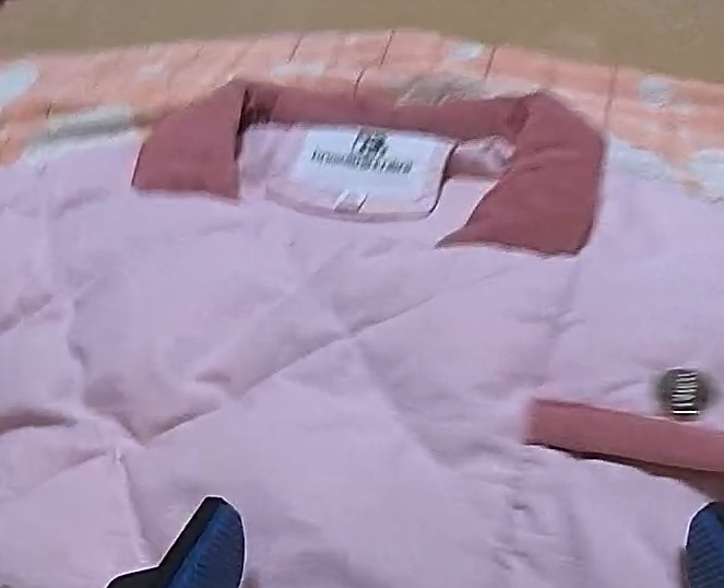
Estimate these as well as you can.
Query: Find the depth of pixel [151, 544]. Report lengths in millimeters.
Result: 149
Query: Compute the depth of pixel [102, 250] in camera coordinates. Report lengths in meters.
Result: 0.216
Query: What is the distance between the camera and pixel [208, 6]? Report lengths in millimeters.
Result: 622
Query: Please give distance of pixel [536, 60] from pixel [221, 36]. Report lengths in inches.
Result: 10.9
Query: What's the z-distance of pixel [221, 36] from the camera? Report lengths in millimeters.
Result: 547
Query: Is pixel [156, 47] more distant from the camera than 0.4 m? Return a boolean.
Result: True
